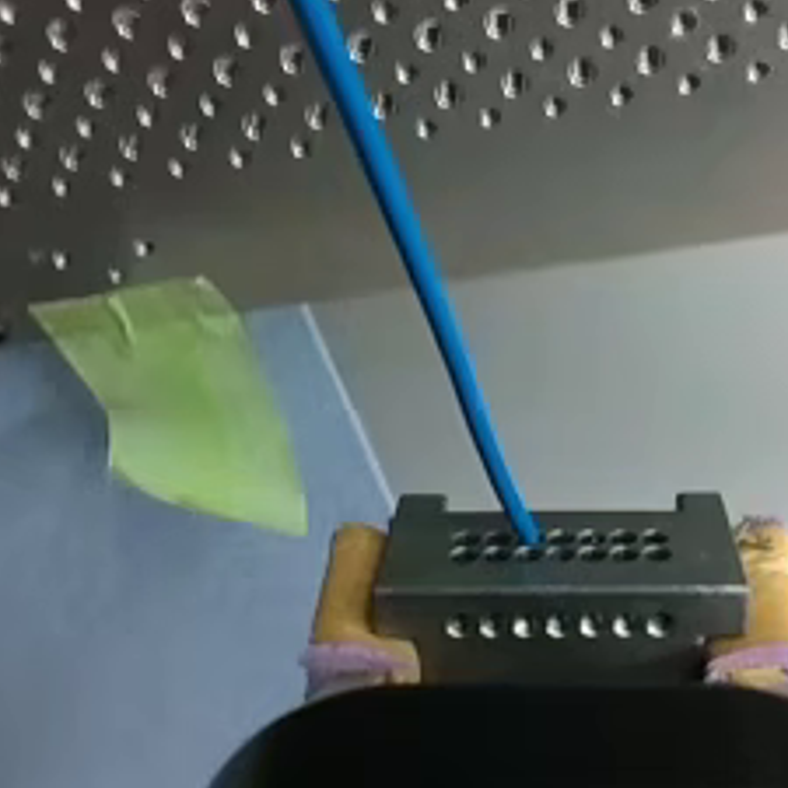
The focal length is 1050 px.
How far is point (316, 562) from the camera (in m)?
0.528
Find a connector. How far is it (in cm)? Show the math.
Position in the image: (558, 583)
Edges: (372, 588), (744, 588)
Apparent size = 744 - 372 = 372 px
Physical size ≈ 4.0 cm
Depth = focal length · physical size / apparent size = 1050 · 4.0 / 372 = 11.3 cm
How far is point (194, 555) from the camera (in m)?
0.521
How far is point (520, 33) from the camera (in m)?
0.297
